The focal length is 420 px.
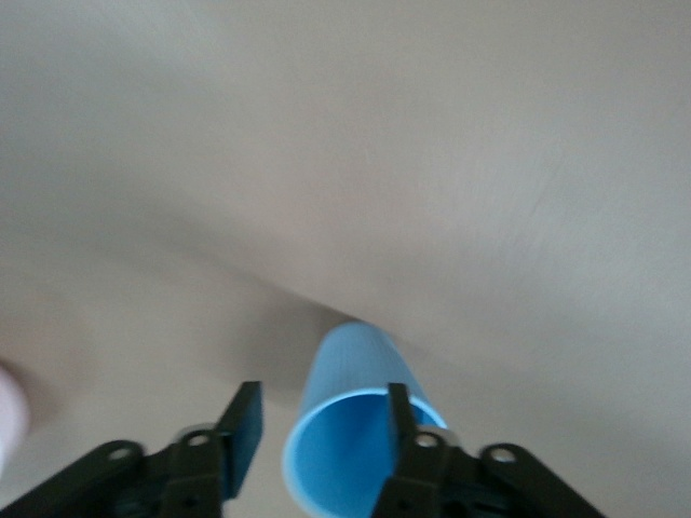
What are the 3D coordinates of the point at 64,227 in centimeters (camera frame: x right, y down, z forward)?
(-18.3, -2.3, 26.7)

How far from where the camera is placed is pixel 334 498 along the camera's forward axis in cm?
20.7

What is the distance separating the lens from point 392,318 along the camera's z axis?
0.968 feet

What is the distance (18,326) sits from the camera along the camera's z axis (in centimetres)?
28.3

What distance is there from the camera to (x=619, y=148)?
271mm

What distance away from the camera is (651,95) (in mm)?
262

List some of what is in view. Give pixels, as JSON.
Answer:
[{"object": "cup", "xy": [351, 431]}]

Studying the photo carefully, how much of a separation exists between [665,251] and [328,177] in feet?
0.793

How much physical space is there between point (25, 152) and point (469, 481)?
0.979 feet

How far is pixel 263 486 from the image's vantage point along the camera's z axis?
328 mm

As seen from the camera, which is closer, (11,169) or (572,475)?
(11,169)

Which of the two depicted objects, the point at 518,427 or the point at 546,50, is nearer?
the point at 546,50

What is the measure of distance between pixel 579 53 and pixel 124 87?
0.903 feet

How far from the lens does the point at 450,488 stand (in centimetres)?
10.4

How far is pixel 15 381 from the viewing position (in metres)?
0.293

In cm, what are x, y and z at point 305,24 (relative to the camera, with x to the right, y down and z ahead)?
(-2.6, -13.9, 24.2)

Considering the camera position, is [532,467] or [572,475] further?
[572,475]

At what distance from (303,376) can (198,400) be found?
0.262 ft
